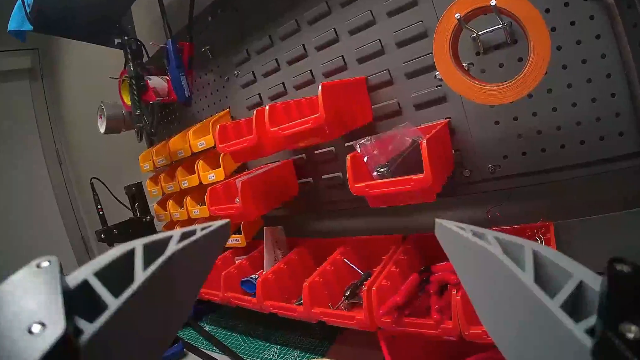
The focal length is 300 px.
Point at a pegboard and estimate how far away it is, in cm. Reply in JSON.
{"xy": [336, 5], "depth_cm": 51.5}
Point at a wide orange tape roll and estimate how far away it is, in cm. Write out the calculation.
Pixel: (476, 3)
Edges: (433, 46), (550, 46)
Apparent size = 550 - 433 = 117 px
Actual size ~ 11.4 cm
Depth = focal length * actual size / apparent size = 300 * 11.4 / 117 = 29.2 cm
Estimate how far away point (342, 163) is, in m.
0.568
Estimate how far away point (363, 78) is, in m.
0.493
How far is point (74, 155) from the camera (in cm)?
179.6
